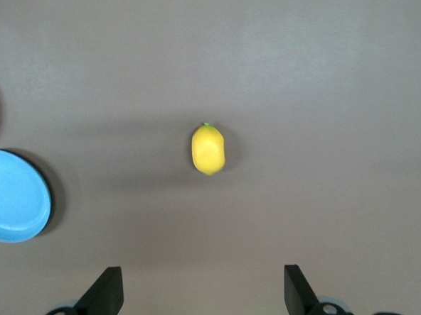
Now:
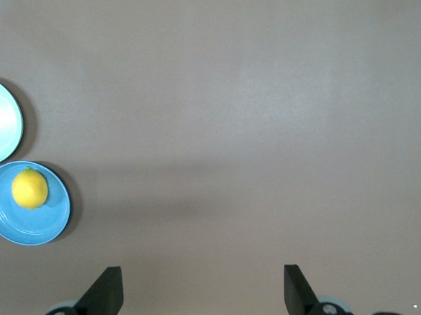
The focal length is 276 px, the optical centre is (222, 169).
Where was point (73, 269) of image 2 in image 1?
[63, 263]
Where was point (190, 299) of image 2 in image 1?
[192, 292]
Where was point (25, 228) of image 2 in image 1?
[5, 222]
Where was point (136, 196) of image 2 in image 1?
[126, 186]
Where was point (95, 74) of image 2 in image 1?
[63, 40]
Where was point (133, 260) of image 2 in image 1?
[127, 254]
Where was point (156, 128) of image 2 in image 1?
[142, 105]
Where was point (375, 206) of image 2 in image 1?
[404, 193]
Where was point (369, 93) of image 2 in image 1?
[407, 55]
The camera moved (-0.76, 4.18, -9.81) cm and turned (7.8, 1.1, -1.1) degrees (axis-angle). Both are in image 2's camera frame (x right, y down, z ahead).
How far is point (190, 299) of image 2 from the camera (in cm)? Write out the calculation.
Same point in image 1: (192, 292)
Lens distortion: small
Corrected for the turn = (192, 292) rotated by (-7.8, -1.1, 1.1) degrees = (181, 340)
Disparity in y = 340 - 299 = 41 px
Pixels from centre = 340 - 169 = 171 px
Depth = (focal length * move down - pixels from centre * move ahead) / disparity = (276 * 4.18 - 171 * (-9.81)) / 41 = (1153.68 - (-1677.51)) / 41 = 2831.19 / 41 = 69.1 cm
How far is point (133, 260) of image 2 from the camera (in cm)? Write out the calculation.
Same point in image 1: (127, 254)
Lens distortion: small
Corrected for the turn = (127, 254) rotated by (-7.8, -1.1, 1.1) degrees = (114, 296)
Disparity in y = 296 - 260 = 36 px
Pixels from centre = 296 - 169 = 127 px
Depth = (focal length * move down - pixels from centre * move ahead) / disparity = (276 * 4.18 - 127 * (-9.81)) / 36 = (1153.68 - (-1245.87)) / 36 = 2399.55 / 36 = 66.7 cm
